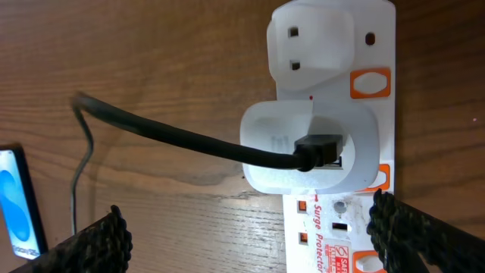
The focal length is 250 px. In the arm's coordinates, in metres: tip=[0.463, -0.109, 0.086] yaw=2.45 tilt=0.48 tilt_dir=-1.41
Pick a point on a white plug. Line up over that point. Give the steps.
White plug: at (311, 29)
Going straight down, the gripper lands at: (267, 192)
Error right in the picture ≈ 0.017 m
Error up in the picture ≈ 0.088 m
Picture right, in the arm's axes = (cos(yaw), sin(yaw)) = (cos(2.45), sin(2.45)) = (-0.770, 0.638)
Picture up, in the arm's axes = (-sin(yaw), cos(yaw)) = (-0.638, -0.770)
Move = error right × picture right + error up × picture up = 0.017 × (-0.770, 0.638) + 0.088 × (-0.638, -0.770) = (-0.069, -0.057) m
Goal = tip + move = (0.463, -0.109) + (-0.069, -0.057) = (0.394, -0.166) m
Distance to move = √((-0.069)² + (-0.057)²) = 0.089 m
Already lined up (within 0.02 m)? 0.089 ≥ 0.02, so no
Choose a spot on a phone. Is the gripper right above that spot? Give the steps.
Phone: at (17, 197)
Going straight down, the gripper lands at: (267, 192)
Error right in the picture ≈ -0.357 m
Error up in the picture ≈ -0.076 m
Picture right, in the arm's axes = (cos(yaw), sin(yaw)) = (cos(2.45), sin(2.45)) = (-0.770, 0.638)
Picture up, in the arm's axes = (-sin(yaw), cos(yaw)) = (-0.638, -0.770)
Move = error right × picture right + error up × picture up = -0.357 × (-0.770, 0.638) + (-0.076) × (-0.638, -0.770) = (0.323, -0.169) m
Goal = tip + move = (0.463, -0.109) + (0.323, -0.169) = (0.786, -0.278) m
Distance to move = √(0.323² + (-0.169)²) = 0.365 m
Lined up (within 0.02 m)? 0.365 ≥ 0.02, so no
